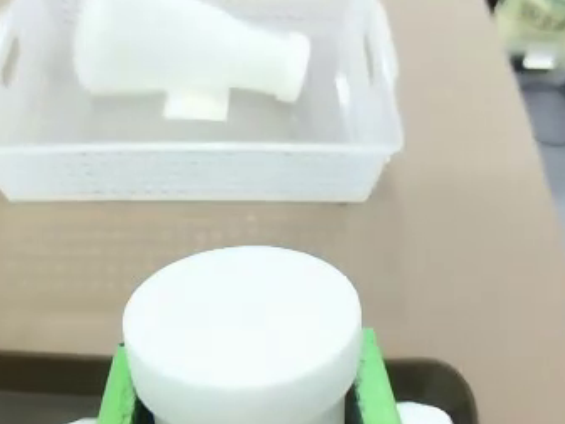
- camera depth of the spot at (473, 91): 0.501 m
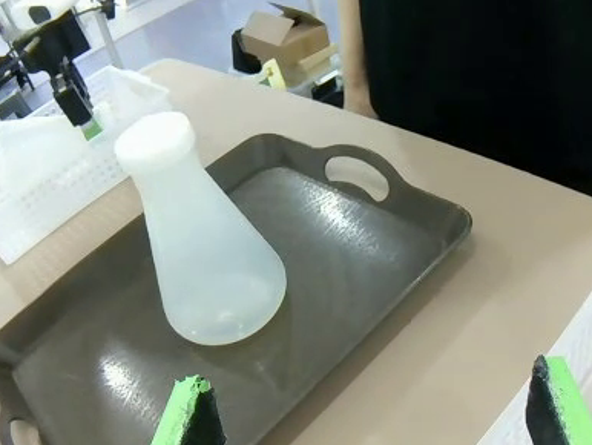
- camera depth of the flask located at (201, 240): 0.377 m
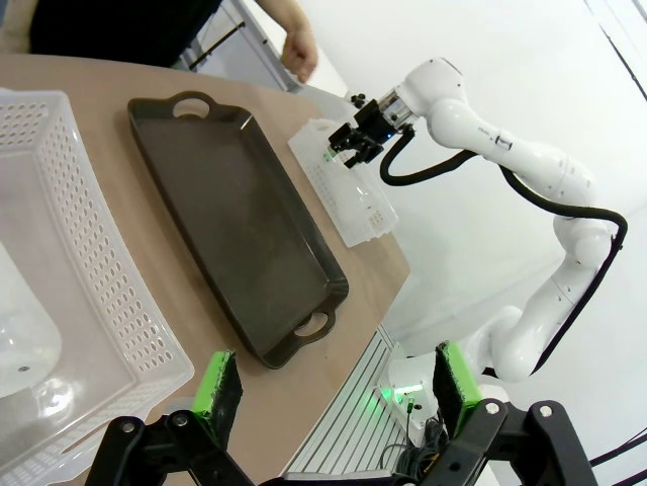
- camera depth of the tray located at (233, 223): 0.505 m
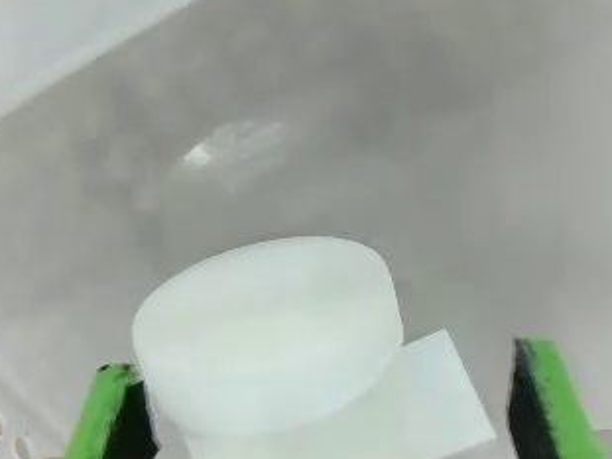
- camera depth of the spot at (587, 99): 0.153 m
